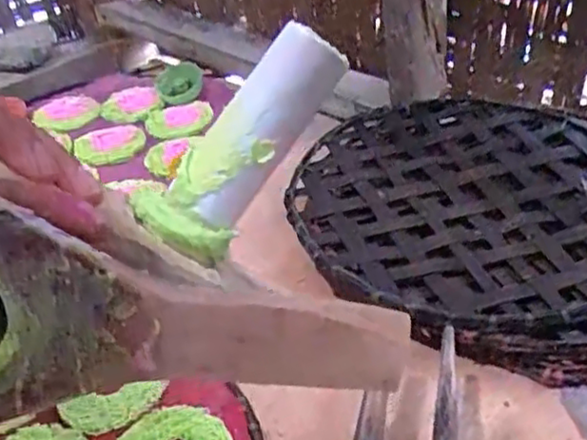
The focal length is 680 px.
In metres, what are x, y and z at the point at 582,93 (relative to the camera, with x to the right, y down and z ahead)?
(0.345, -0.151, 0.799)

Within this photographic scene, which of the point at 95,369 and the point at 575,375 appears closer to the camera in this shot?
the point at 95,369

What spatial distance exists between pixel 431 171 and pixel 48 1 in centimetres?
95.1

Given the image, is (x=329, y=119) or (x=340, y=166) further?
(x=329, y=119)

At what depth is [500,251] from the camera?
590mm

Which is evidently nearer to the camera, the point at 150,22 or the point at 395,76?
the point at 395,76

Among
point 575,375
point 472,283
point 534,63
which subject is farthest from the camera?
point 534,63

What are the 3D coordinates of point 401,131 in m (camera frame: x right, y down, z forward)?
(0.121, -0.099, 0.766)

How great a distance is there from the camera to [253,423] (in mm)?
482

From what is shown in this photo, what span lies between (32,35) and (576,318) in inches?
47.04

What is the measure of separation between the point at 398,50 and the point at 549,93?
0.644 feet

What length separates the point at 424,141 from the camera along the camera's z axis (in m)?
0.754

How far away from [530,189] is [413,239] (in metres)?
0.144

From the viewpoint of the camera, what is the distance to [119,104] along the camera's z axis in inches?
38.07

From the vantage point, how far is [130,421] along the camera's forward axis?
1.622 feet

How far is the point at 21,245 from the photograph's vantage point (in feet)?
0.625

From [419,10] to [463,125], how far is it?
0.168 m

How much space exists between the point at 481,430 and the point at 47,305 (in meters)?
0.372

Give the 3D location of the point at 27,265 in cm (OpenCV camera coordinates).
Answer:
(-7.2, 1.3, 19.1)

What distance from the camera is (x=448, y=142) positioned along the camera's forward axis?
74.8cm

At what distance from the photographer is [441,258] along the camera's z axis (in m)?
0.581

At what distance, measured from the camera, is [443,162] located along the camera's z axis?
71.4 centimetres

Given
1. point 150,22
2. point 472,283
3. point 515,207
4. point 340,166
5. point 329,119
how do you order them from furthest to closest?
1. point 150,22
2. point 329,119
3. point 340,166
4. point 515,207
5. point 472,283
